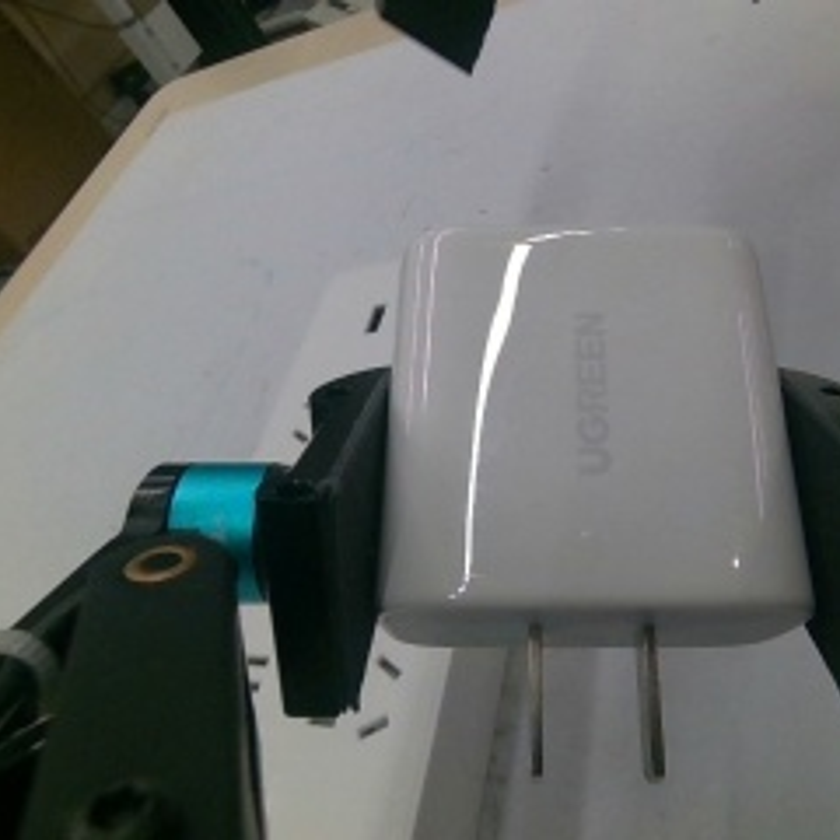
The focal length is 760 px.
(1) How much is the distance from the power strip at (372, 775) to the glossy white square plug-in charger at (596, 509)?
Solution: 104 mm.
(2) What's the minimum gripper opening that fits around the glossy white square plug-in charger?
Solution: 48 mm.
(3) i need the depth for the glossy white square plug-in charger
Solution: 89 mm.
